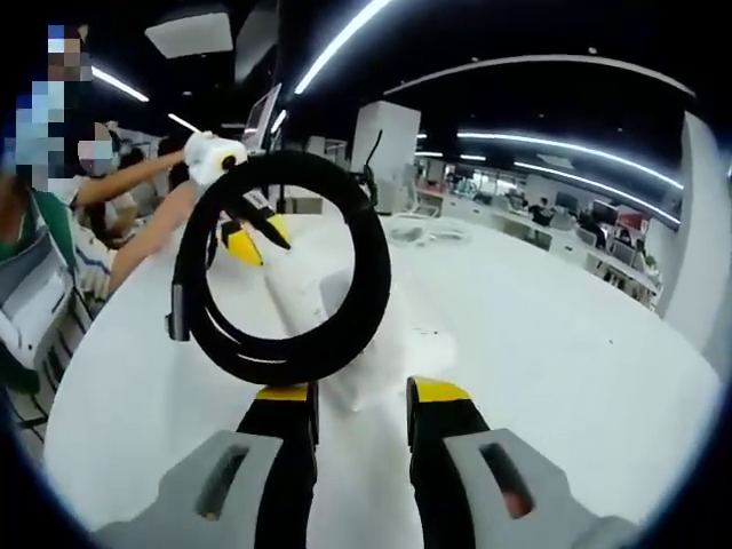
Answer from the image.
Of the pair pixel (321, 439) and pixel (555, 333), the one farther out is pixel (555, 333).
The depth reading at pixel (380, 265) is eighty-seven millimetres.
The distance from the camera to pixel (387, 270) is eighty-eight millimetres.
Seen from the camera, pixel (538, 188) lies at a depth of four thousand one hundred sixty-one millimetres.
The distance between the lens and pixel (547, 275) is four hundred sixty-seven millimetres.
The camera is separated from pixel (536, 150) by three thousand eight hundred fifty-seven millimetres.
